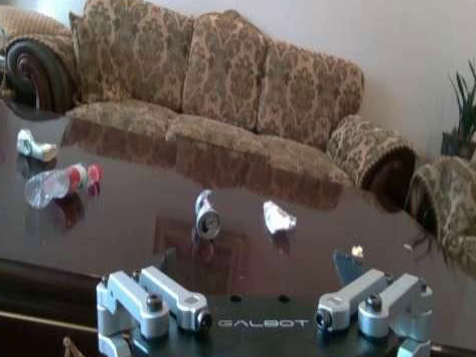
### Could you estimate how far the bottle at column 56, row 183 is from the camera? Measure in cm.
71.1

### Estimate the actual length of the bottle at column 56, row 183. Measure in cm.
19.4

